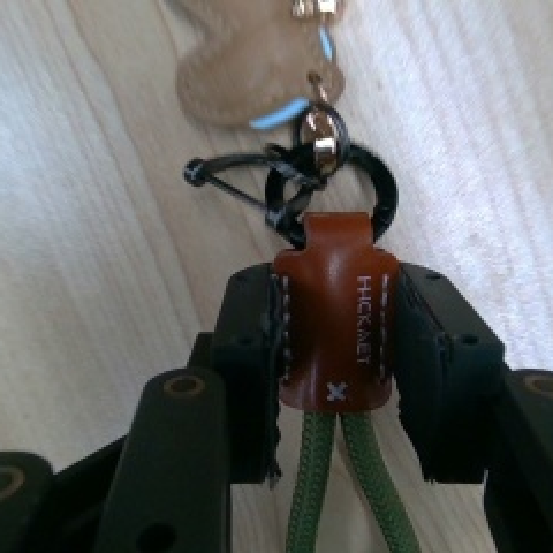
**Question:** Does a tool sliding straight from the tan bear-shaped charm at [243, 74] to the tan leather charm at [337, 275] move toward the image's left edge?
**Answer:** no

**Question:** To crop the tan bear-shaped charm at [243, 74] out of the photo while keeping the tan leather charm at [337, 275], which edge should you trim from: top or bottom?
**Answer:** top

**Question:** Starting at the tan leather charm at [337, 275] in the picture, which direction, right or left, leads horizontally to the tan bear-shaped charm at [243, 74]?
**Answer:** left

